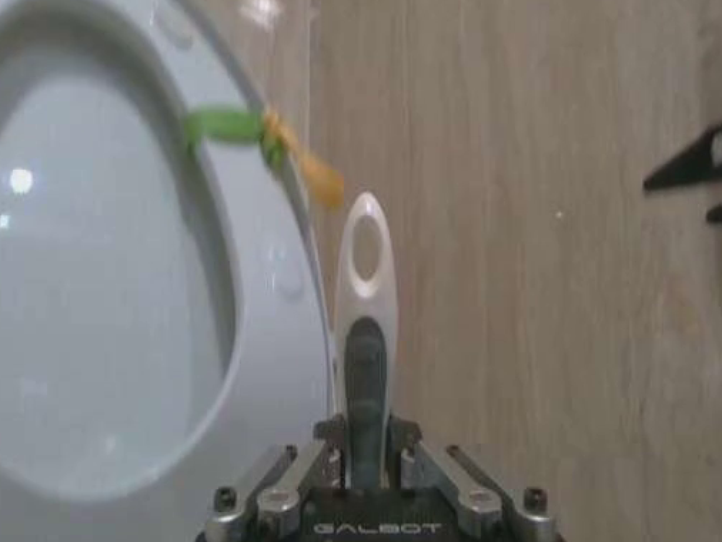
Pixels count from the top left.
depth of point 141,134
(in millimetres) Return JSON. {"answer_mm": 409}
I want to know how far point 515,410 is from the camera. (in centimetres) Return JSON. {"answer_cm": 61.6}
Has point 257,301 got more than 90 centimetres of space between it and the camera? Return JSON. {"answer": false}
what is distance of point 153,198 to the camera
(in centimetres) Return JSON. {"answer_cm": 39.8}
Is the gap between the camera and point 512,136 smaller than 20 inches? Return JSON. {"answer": false}
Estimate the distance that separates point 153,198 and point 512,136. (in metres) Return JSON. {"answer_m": 0.489}
